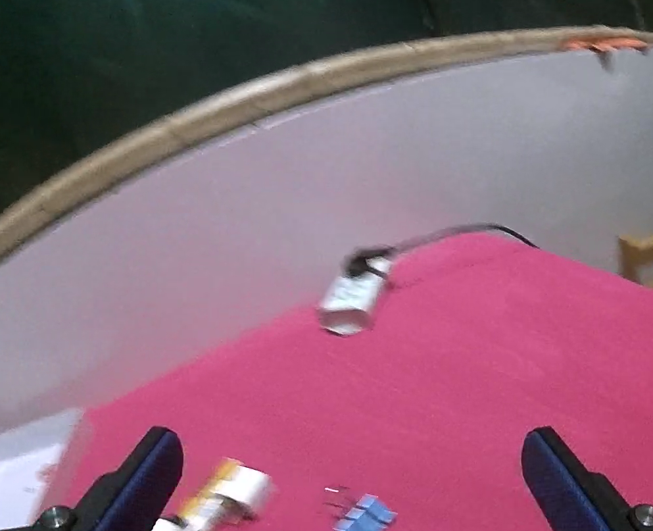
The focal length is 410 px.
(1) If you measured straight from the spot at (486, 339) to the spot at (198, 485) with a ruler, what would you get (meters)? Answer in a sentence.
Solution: The straight-line distance between the spot at (486, 339) and the spot at (198, 485) is 0.291 meters.
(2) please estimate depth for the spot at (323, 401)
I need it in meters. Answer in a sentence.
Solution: The spot at (323, 401) is at a depth of 0.351 meters.
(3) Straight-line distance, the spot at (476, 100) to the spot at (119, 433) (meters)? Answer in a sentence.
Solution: Between the spot at (476, 100) and the spot at (119, 433), the distance is 0.673 meters.
